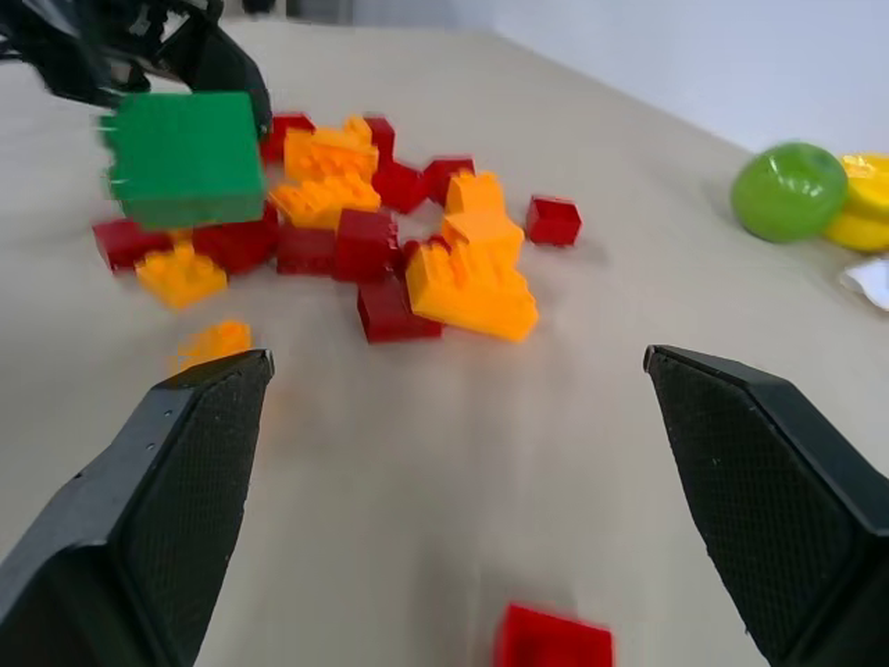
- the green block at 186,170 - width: 4.3 cm
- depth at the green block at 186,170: 17.0 cm
